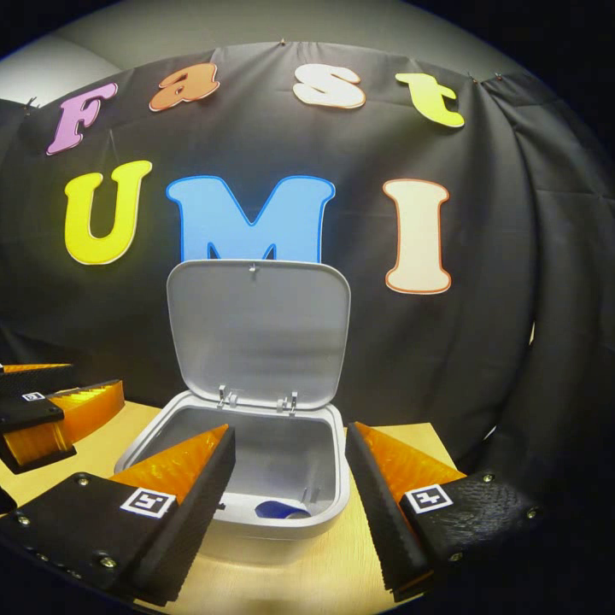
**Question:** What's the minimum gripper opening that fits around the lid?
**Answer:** 182 millimetres

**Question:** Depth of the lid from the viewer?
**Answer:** 263 millimetres

